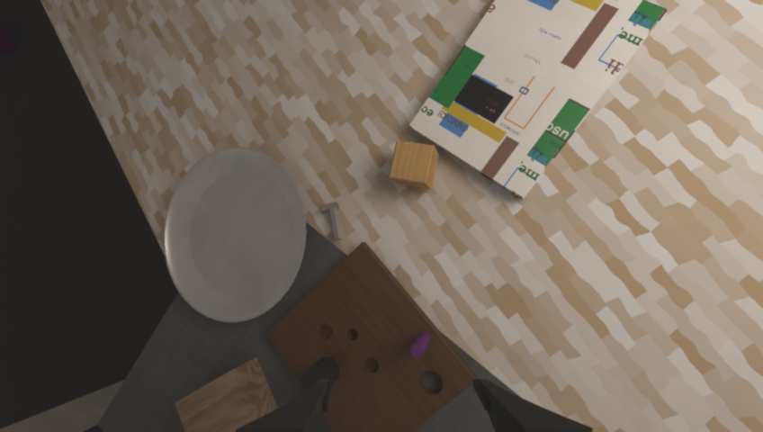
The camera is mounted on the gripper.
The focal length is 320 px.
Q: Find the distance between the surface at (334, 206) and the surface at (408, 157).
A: 9.3 cm.
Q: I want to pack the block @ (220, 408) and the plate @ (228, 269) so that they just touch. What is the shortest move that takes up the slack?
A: 4.1 cm.
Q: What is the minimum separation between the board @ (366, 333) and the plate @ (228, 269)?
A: 1.5 cm.
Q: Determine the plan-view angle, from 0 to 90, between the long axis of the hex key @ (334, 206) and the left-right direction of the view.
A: 79°.
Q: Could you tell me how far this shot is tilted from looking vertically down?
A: 18°.
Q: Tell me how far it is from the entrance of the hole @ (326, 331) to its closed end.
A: 0.6 cm.
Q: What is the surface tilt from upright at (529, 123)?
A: 90°.
